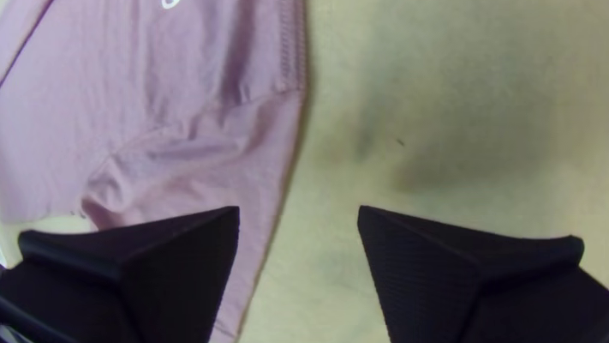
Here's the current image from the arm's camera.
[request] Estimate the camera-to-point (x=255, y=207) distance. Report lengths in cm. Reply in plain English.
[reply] Point (x=255, y=207) sits 14.9 cm from the camera.
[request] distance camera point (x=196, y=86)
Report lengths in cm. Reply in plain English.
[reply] Seen from the camera, point (x=196, y=86) lies at a depth of 13.8 cm.
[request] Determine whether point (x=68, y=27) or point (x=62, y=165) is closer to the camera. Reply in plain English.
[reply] Comparing how far point (x=68, y=27) and point (x=62, y=165) are from the camera, the nearer is point (x=68, y=27).
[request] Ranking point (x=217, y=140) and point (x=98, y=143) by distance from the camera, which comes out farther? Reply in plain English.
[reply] Between point (x=217, y=140) and point (x=98, y=143), the object deeper in the scene is point (x=98, y=143).
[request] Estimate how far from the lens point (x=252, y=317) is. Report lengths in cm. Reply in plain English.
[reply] The z-distance from the camera to point (x=252, y=317) is 17.6 cm.
